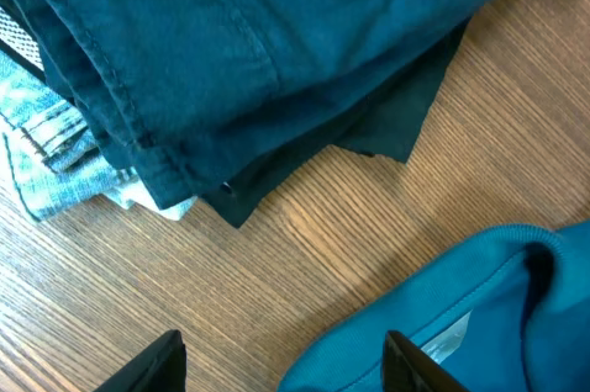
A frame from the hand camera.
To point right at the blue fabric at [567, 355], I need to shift 5 inches right and 3 inches down.
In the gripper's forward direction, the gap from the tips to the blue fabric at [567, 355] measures 3 inches.
